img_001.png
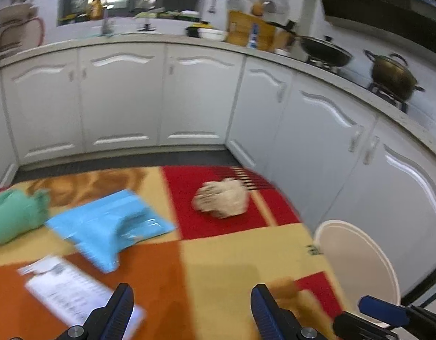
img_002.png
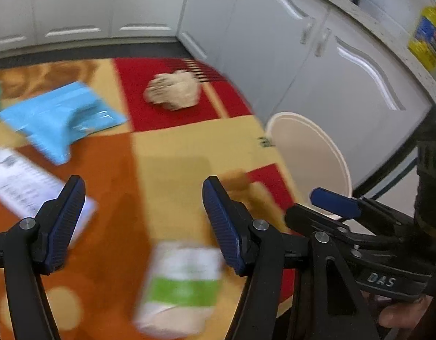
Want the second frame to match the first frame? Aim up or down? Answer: up
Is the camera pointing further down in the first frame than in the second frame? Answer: no
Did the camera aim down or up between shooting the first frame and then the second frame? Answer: down
